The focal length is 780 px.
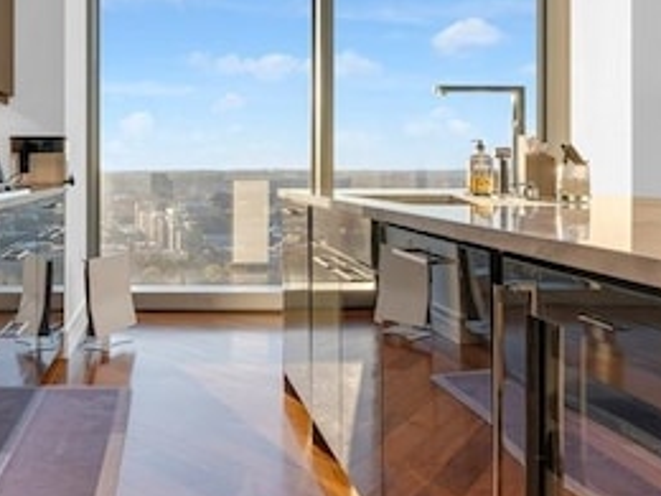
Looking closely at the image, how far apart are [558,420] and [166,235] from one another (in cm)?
428

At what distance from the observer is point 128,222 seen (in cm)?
510

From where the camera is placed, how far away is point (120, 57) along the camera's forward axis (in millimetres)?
4990

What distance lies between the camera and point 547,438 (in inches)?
46.4

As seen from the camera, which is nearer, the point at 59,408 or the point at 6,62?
the point at 59,408

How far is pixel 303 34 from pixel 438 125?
3.63 ft

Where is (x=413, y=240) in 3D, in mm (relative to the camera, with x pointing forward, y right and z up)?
(1675, 158, 21)

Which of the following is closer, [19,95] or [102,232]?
[19,95]

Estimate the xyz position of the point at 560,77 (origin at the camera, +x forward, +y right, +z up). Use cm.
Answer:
(558, 151, 117)

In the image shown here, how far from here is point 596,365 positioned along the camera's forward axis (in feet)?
3.46

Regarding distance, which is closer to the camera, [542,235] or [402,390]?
[542,235]

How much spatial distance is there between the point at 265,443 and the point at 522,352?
174 cm

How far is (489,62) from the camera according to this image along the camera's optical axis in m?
5.52

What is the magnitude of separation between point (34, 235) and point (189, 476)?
1165 millimetres

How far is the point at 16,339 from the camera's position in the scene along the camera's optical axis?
2.61 m

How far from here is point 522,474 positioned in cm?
123

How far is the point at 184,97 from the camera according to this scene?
5.11 meters

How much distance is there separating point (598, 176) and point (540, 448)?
407 centimetres

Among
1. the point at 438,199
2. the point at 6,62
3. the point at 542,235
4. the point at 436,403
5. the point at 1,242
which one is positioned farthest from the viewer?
the point at 6,62

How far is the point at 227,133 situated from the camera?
17.0 ft

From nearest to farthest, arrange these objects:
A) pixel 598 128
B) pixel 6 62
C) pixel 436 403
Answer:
pixel 436 403 → pixel 6 62 → pixel 598 128

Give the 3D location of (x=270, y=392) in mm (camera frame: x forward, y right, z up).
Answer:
(3422, -274, -609)

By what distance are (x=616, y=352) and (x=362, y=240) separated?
1.08 m
